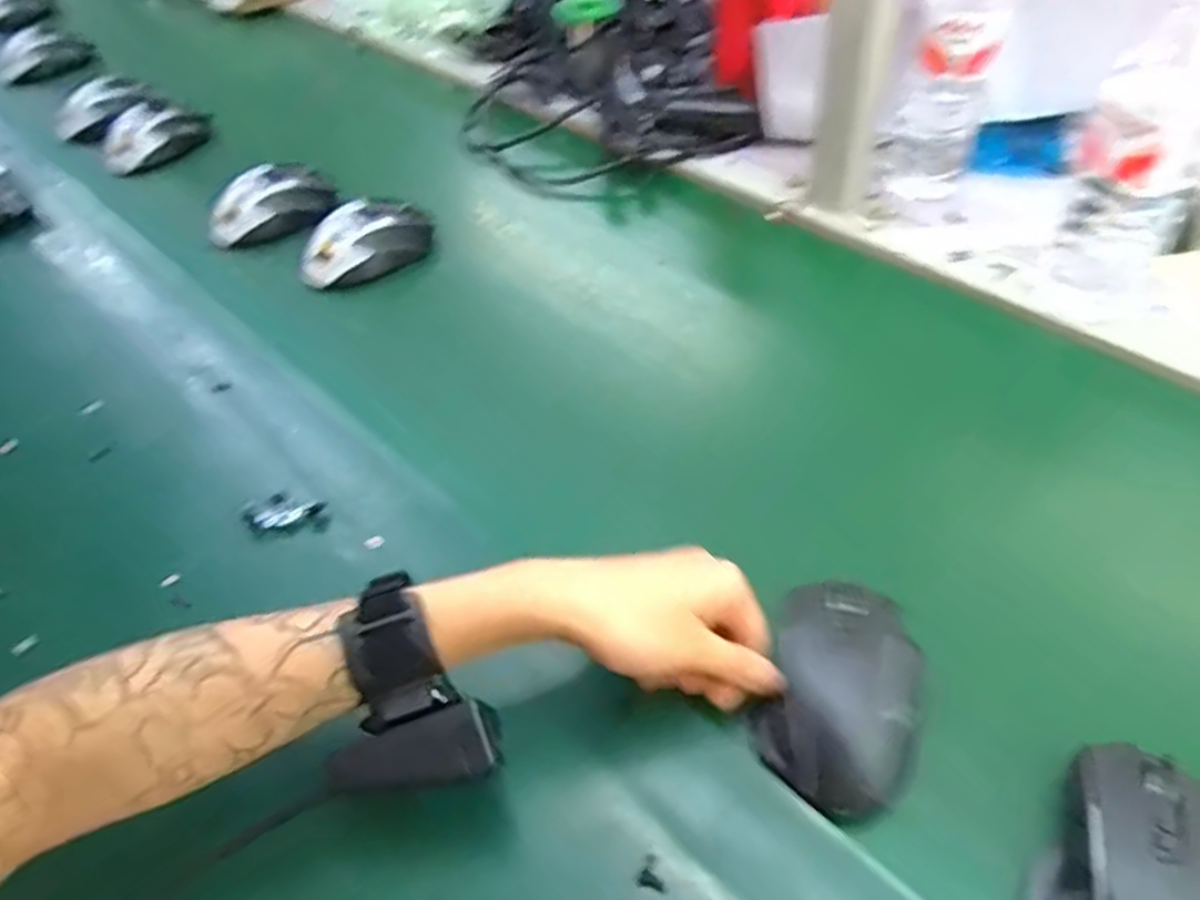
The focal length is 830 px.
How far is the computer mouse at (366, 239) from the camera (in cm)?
71.6
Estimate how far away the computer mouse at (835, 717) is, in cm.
40.5
